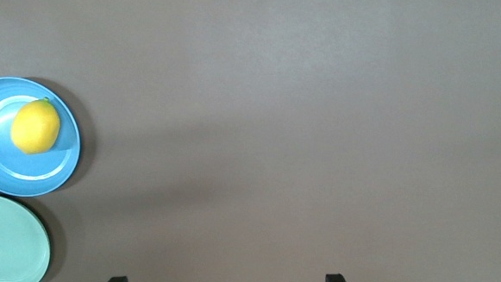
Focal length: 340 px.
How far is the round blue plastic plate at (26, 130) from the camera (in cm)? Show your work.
Physical size ≈ 20.2 cm
Endpoints: (26, 78), (26, 196)
Size in the image = 196 - 78 = 118 px
Depth = focal length * physical size / size in the image = 340 * 20.2 / 118 = 58.2 cm
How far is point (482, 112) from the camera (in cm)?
57.9
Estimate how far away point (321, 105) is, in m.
0.572
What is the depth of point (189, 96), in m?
0.565
